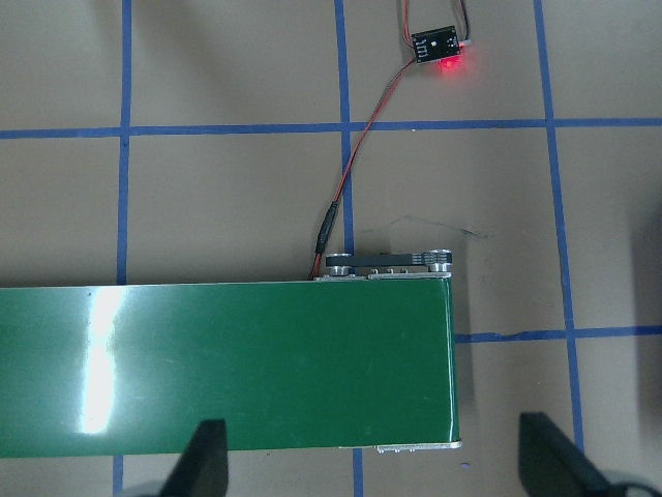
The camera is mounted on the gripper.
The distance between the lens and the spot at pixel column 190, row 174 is 0.518 meters.
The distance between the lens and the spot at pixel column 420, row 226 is 0.525 meters.
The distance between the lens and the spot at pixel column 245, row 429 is 0.429 meters.
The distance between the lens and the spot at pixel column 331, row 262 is 0.470 meters.
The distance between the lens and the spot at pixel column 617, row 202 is 0.540 meters.
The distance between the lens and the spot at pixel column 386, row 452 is 0.495 meters.
